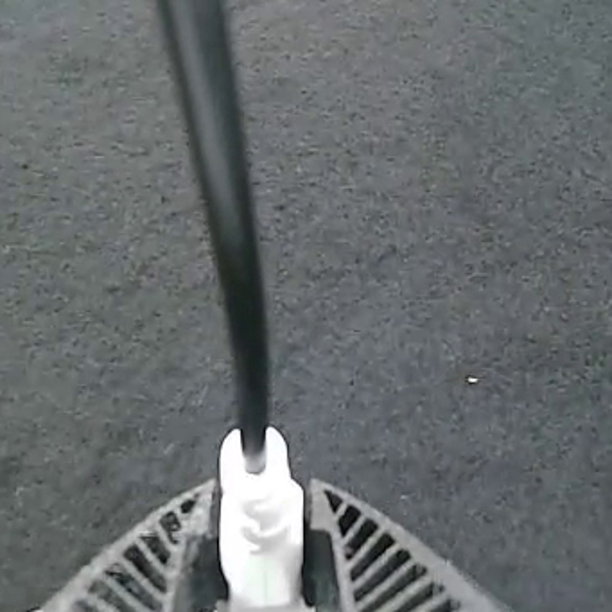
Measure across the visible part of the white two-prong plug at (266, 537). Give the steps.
Real size ~ 1.3 cm
Edges: (219, 540), (304, 536)
Size in the image = sqrt((304 - 219)**2 + (540 - 536)**2) = 85 px
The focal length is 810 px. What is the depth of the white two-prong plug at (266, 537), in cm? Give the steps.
Distance = focal length * real size / size in the image = 810 * 1.3 / 85 = 12.4 cm
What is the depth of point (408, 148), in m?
0.227
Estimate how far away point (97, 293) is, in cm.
19.4
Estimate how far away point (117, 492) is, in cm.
16.8
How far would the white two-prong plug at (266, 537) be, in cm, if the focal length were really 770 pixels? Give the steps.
Distance = focal length * real size / size in the image = 770 * 1.3 / 85 = 11.8 cm
